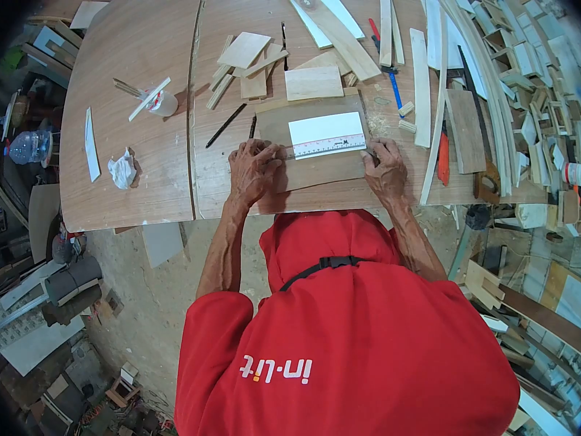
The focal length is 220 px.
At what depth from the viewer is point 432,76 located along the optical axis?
404 millimetres

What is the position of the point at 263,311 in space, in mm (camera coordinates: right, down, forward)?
(-36, 118, 267)

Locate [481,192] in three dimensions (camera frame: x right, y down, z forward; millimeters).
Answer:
(512, -74, 435)

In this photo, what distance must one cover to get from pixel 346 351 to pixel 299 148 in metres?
0.396

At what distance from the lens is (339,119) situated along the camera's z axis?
44.1 cm

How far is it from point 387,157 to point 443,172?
7.40 inches

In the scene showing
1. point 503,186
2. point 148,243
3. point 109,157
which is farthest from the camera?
point 148,243

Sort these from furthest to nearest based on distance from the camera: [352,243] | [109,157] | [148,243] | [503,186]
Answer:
[148,243] > [109,157] > [503,186] > [352,243]

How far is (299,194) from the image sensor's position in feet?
1.647

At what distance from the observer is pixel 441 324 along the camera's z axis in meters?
0.195

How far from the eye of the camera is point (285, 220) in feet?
1.818

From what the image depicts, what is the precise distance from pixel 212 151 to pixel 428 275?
531 millimetres

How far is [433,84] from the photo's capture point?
41.1 centimetres

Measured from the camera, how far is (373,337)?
0.179 m

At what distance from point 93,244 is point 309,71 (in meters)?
2.260

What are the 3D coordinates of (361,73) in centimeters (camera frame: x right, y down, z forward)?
(15.4, -32.6, 40.8)

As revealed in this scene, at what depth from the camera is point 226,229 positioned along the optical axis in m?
0.399

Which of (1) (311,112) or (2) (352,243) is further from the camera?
(1) (311,112)

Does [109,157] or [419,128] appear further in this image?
[109,157]

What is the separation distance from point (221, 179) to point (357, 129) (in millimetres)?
333

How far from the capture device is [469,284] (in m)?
1.235

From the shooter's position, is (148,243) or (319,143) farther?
(148,243)

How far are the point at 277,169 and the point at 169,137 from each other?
0.319m
